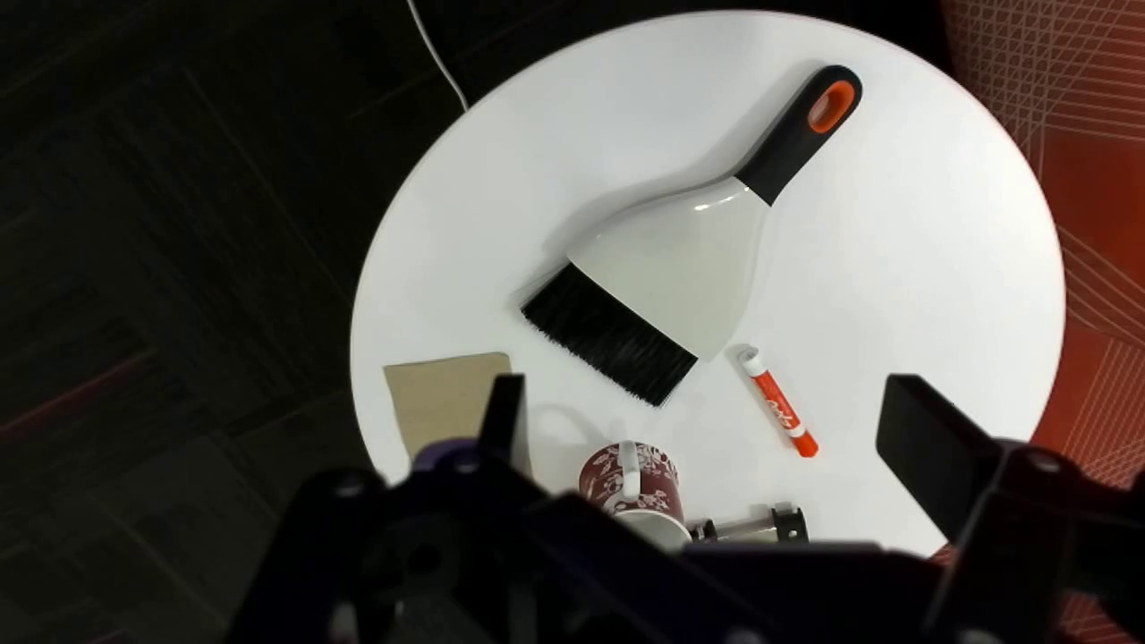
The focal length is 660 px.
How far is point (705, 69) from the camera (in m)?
0.460
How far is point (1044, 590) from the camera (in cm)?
8.0
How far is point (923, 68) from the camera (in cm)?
46.2
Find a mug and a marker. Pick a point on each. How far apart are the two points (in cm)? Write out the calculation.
Mug: at (630, 477), depth: about 49.7 cm
Marker: at (805, 444), depth: about 57.7 cm
Gap in the image plane: about 16.1 cm
Depth gap = 57.7 - 49.7 = 8.0 cm
Straight-line distance = sqrt(gap in the image plane^2 + depth gap^2) = sqrt(16.1^2 + 8.0^2) = 18.0 cm
